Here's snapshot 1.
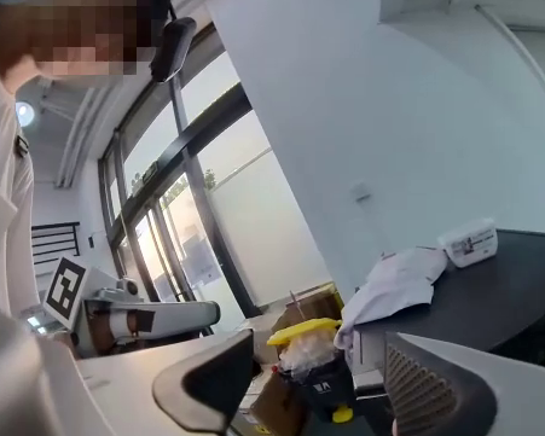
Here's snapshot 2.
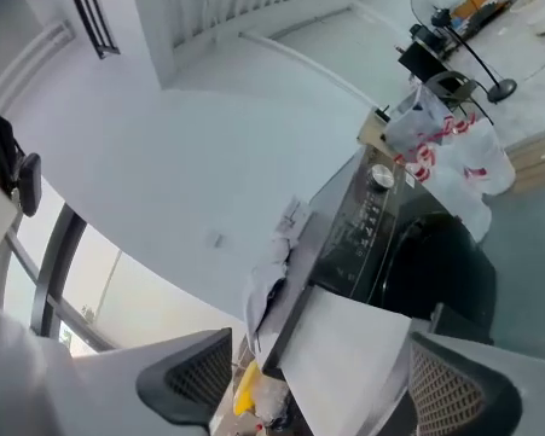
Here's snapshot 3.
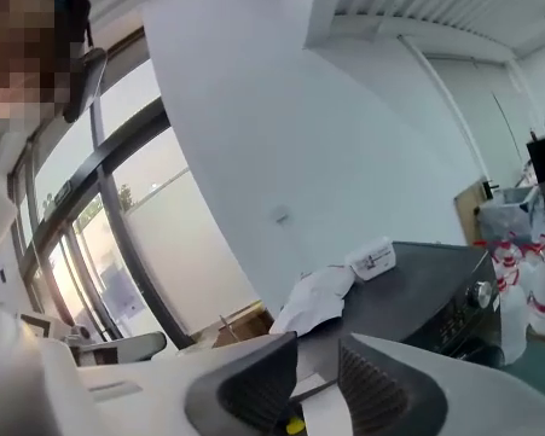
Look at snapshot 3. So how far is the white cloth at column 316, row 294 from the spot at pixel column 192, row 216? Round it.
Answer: 129 cm.
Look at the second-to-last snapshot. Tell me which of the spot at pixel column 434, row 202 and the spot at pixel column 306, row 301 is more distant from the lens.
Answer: The spot at pixel column 434, row 202.
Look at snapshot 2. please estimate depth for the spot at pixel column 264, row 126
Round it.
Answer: 138 cm.
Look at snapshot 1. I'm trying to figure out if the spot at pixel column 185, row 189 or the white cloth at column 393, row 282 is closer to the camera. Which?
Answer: The white cloth at column 393, row 282.
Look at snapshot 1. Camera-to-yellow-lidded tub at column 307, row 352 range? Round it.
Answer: 73 cm.
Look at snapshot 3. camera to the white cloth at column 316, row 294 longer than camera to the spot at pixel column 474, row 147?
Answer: No.
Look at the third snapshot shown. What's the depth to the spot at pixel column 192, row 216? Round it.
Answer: 149 cm.
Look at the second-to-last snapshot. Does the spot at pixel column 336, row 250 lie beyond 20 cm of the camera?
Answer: Yes.
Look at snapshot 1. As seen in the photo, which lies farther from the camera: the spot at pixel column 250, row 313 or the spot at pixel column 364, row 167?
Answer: The spot at pixel column 250, row 313.
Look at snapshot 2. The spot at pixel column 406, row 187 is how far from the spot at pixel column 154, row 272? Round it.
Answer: 133 cm.
